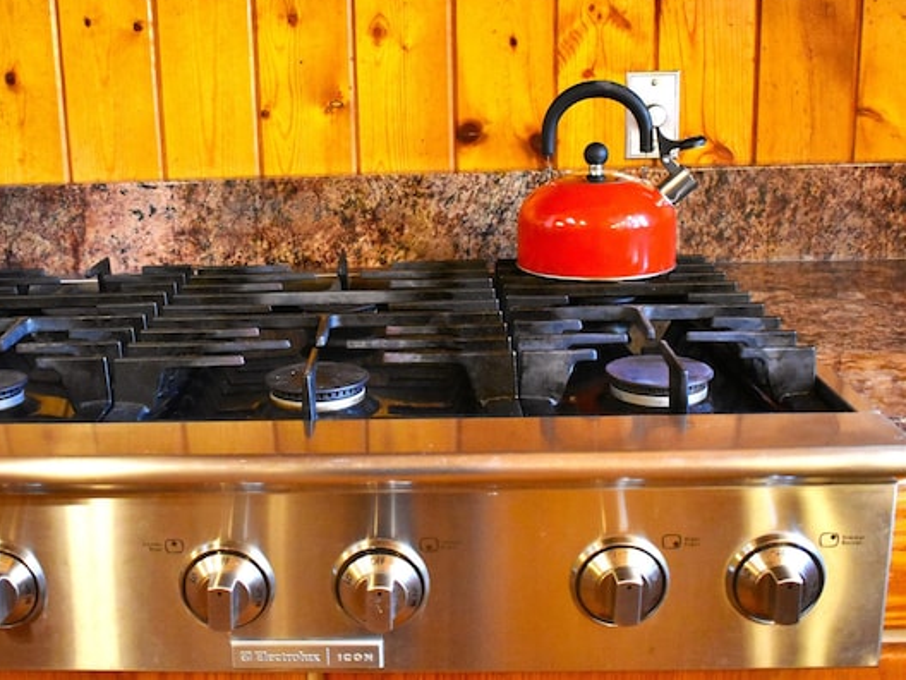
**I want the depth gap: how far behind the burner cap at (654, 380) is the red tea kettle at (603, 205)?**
0.9 ft

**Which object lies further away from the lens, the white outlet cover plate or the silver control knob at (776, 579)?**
the white outlet cover plate

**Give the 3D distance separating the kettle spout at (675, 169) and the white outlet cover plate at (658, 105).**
0.5 ft

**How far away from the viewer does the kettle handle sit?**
5.6 ft

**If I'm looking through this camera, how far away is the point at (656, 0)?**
6.2 ft

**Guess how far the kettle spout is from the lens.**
5.9 ft

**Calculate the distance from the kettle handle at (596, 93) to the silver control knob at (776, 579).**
2.1 ft

